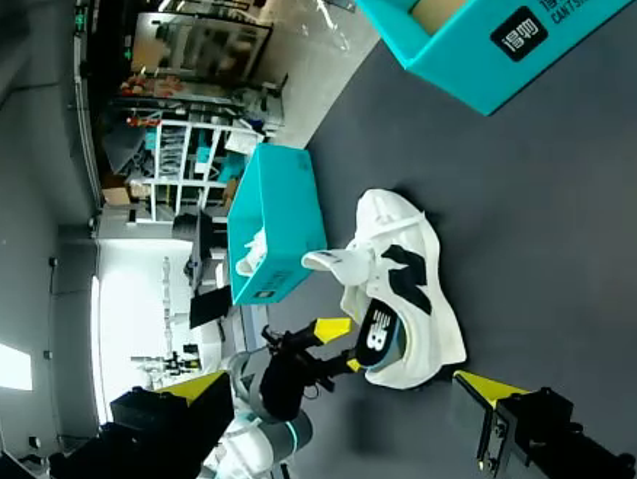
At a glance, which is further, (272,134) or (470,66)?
(272,134)

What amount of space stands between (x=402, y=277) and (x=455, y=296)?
7.7 cm

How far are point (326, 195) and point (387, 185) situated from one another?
20.9cm

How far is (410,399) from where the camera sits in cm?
40.9

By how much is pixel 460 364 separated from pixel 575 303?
17.3 cm

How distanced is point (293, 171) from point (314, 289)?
284mm

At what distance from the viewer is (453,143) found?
372 millimetres

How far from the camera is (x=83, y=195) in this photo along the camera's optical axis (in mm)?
3834

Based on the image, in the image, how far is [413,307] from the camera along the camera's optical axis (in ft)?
1.103

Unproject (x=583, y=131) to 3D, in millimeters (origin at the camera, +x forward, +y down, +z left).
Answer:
(207, -118, -262)

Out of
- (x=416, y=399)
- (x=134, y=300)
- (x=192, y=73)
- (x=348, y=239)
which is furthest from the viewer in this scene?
(x=134, y=300)

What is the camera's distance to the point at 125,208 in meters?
4.687

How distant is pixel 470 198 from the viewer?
1.135 ft

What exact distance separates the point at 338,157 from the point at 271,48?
15.512 ft

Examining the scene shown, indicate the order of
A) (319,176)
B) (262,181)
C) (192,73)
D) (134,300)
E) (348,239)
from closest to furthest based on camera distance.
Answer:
(348,239) < (262,181) < (319,176) < (192,73) < (134,300)

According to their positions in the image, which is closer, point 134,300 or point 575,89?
point 575,89

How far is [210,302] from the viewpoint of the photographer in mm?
1536

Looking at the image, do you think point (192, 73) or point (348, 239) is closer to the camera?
point (348, 239)

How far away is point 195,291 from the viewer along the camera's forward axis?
14.406ft

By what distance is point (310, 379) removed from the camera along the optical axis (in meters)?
0.377

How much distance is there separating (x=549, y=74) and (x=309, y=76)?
2996 millimetres

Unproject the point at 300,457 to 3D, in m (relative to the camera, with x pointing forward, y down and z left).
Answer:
(0.781, 0.679, 0.071)

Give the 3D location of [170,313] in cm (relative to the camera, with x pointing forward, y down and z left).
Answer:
(410.4, 105.8, 222.8)
